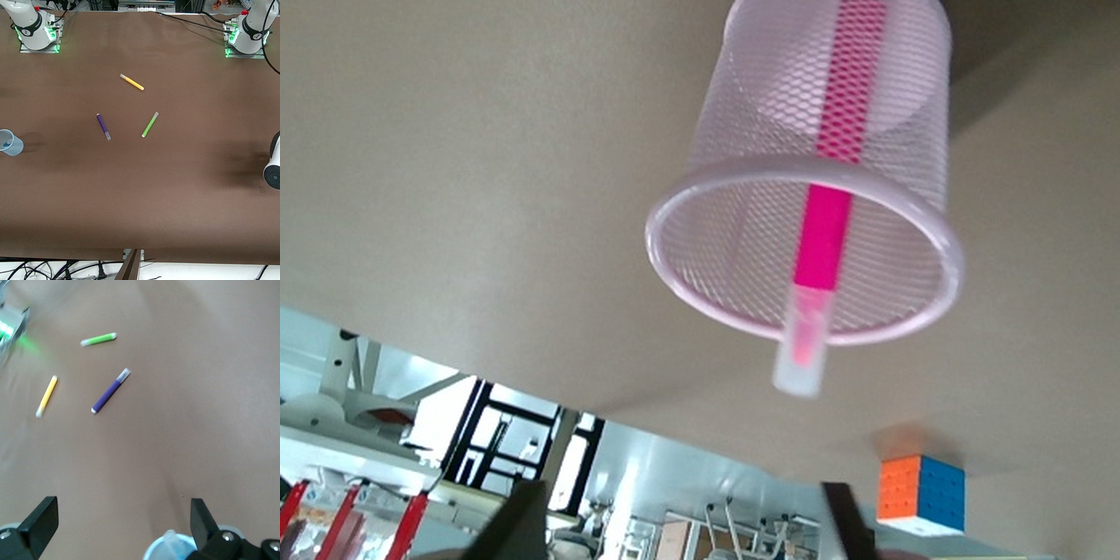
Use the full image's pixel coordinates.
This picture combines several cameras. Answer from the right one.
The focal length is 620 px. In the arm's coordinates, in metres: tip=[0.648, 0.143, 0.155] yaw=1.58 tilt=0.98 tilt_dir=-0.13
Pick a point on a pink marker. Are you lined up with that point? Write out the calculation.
Pink marker: at (824, 211)
Spot straight below the gripper: (750, 212)
Offset right in the picture: about 0.024 m
Offset up in the picture: about 0.004 m
Picture right, in the arm's axes = (cos(yaw), sin(yaw)) = (cos(1.58), sin(1.58)) = (-0.009, 1.000)
Picture up, in the arm's axes = (-sin(yaw), cos(yaw)) = (-1.000, -0.009)
Move = offset right * picture right + offset up * picture up = 0.024 * (-0.009, 1.000) + 0.004 * (-1.000, -0.009) = (-0.004, 0.024) m
New position = tip + move = (0.648, 0.143) + (-0.004, 0.024) = (0.644, 0.167) m
Distance to move = sqrt((-0.004)^2 + 0.024^2) = 0.024 m
Lined up (within 0.02 m)? 0.024 >= 0.02, so no
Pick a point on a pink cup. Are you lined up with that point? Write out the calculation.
Pink cup: at (808, 154)
Spot straight below the gripper: (750, 212)
Offset right in the picture: about 0.017 m
Offset up in the picture: about 0.059 m
Picture right, in the arm's axes = (cos(yaw), sin(yaw)) = (cos(1.58), sin(1.58)) = (-0.009, 1.000)
Picture up, in the arm's axes = (-sin(yaw), cos(yaw)) = (-1.000, -0.009)
Move = offset right * picture right + offset up * picture up = 0.017 * (-0.009, 1.000) + 0.059 * (-1.000, -0.009) = (-0.059, 0.016) m
New position = tip + move = (0.648, 0.143) + (-0.059, 0.016) = (0.589, 0.159) m
Distance to move = sqrt((-0.059)^2 + 0.016^2) = 0.061 m
Lined up (within 0.02 m)? 0.061 >= 0.02, so no
